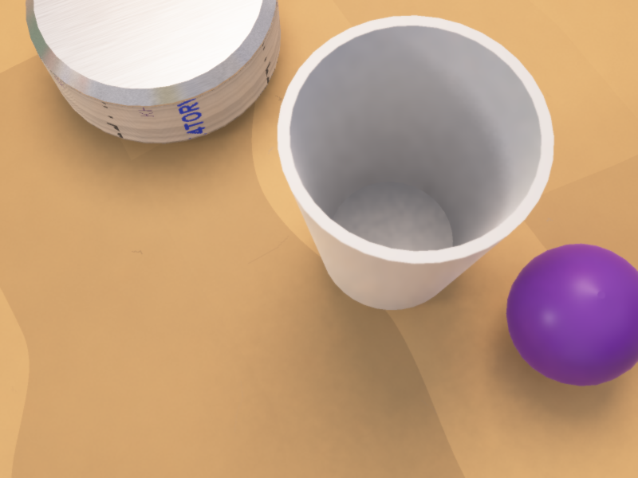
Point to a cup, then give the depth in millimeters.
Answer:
(411, 154), 262 millimeters

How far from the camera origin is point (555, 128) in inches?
11.40

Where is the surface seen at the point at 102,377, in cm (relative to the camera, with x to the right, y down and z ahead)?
(-7.0, 4.5, 26.0)

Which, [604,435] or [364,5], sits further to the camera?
[364,5]

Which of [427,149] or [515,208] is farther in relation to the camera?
[427,149]

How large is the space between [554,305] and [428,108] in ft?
0.222

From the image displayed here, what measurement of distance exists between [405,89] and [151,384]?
123 millimetres

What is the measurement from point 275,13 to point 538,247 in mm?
120

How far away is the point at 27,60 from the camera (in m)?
0.301

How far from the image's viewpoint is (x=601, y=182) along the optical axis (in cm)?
28.2

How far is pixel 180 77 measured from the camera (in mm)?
258

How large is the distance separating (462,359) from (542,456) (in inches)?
1.51

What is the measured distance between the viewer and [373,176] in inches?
10.79

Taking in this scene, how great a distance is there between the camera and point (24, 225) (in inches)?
10.96

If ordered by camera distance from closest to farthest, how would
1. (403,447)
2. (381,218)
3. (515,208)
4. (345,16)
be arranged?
(515,208), (403,447), (381,218), (345,16)

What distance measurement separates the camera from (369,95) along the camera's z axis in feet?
0.765

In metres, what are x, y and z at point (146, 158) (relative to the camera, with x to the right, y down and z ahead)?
(-0.061, -0.029, 0.287)

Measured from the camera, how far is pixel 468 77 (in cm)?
22.0
